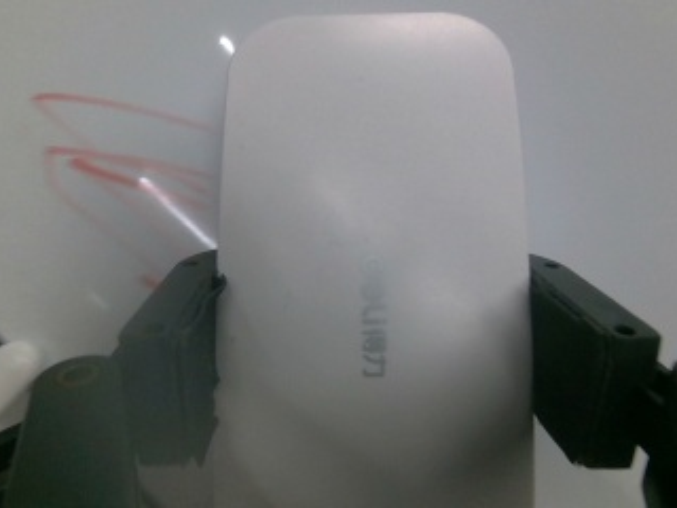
Question: What's the camera depth reading for the eraser seen at <373, 263>?
A) 0.08 meters
B) 0.05 meters
Answer: A

Question: distance camera the spot at <466, 388>
A) 0.08 meters
B) 0.04 meters
Answer: A

Question: What's the depth to the spot at <646, 49>?
A) 0.05 meters
B) 0.08 meters
C) 0.13 meters
D) 0.03 meters
Answer: C

